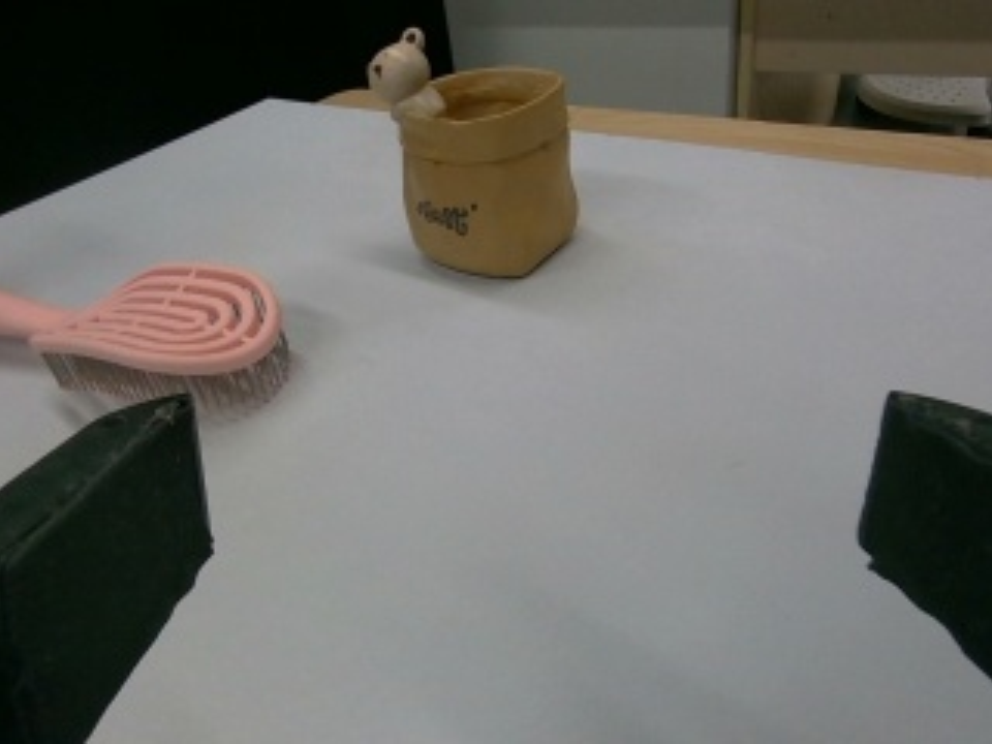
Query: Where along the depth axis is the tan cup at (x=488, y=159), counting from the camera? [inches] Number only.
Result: 11.1
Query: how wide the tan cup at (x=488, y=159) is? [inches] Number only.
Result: 3.0
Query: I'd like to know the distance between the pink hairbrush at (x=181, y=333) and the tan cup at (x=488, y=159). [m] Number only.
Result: 0.145
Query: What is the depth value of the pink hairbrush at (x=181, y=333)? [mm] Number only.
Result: 272
